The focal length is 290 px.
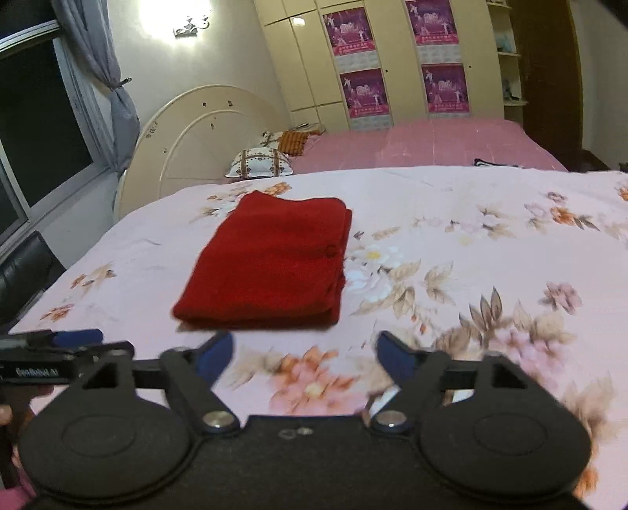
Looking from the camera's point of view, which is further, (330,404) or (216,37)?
(216,37)

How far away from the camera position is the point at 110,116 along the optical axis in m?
1.074

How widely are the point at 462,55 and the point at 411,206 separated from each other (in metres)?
2.417

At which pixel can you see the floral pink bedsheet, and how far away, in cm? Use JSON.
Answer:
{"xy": [471, 251], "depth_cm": 31.6}

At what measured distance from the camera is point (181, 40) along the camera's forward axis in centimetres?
135.8

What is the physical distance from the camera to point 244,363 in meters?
0.282

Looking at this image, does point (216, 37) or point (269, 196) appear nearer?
point (269, 196)

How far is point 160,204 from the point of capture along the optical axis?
83.7 centimetres

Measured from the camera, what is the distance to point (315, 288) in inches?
11.35

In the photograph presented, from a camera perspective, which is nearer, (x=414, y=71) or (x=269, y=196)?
(x=269, y=196)

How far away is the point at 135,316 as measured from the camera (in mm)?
412

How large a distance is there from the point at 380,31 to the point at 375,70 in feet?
1.265

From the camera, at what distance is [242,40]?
1.877 metres

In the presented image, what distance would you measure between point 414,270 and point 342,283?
0.085 meters

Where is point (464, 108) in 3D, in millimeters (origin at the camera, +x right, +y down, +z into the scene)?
(1382, -1428, 2041)

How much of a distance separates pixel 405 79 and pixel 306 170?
145.2 centimetres

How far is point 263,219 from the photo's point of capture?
16.43 inches

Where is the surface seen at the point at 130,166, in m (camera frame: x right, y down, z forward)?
(-0.868, -0.499, 1.178)
